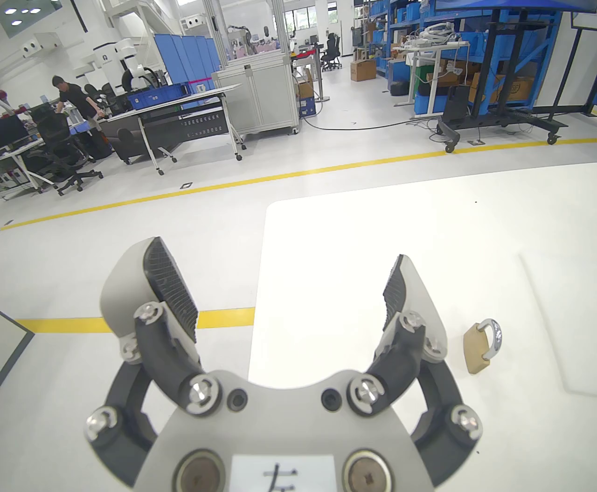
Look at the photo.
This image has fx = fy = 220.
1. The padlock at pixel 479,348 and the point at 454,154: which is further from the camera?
The point at 454,154.
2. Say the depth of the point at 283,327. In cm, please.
Approx. 30.0 cm.
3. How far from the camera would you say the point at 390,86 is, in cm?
Approx. 368.8 cm.
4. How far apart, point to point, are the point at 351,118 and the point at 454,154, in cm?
Approx. 155.8 cm.
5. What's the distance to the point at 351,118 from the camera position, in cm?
Approx. 301.3 cm.
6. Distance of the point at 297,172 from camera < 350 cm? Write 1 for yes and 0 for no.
1
